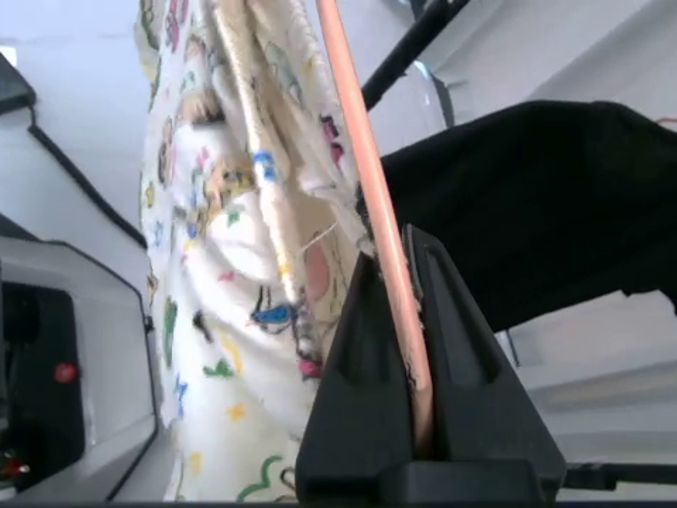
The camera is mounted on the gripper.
[request] Taking depth into account, what's the distance between the spot at pixel (116, 109) and the spot at pixel (526, 62) (inches)?
[reply] 49.9in
[request] What distance separates the spot at pixel (584, 270) from the camera (inches)?
[reply] 24.8in
[request] Estimate how far from the lens the spot at pixel (597, 55) is. In inches, please.
[reply] 49.4in
[request] For this image, determine the depth of the spot at pixel (92, 322). In inches, please.
[reply] 30.5in
[request] Say the depth of the spot at pixel (498, 158). In inches, please.
[reply] 20.4in
